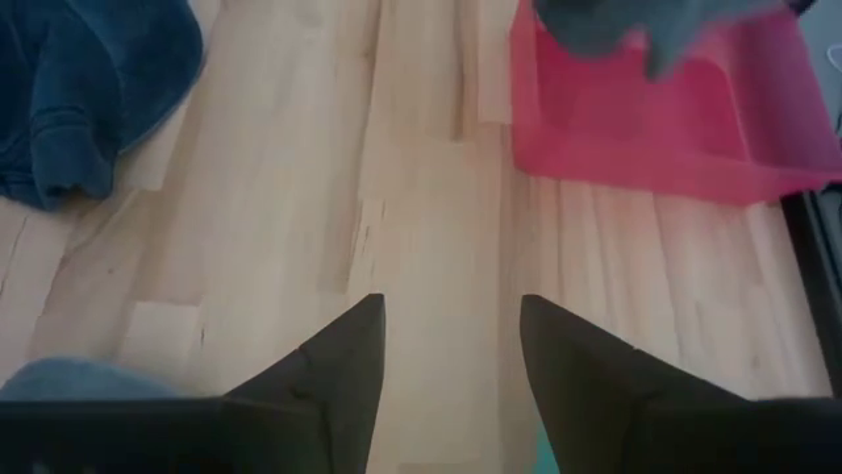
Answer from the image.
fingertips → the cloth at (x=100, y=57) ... 31.0 centimeters
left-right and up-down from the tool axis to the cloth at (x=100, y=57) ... left: 22.1 centimeters, up: 7.0 centimeters
